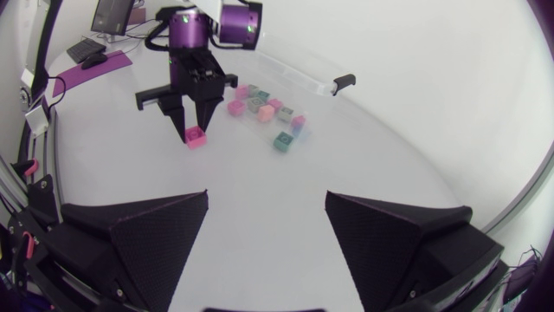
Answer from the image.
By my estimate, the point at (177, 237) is 7 cm from the camera.
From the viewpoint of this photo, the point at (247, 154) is 38 cm away.
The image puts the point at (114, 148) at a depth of 30 cm.
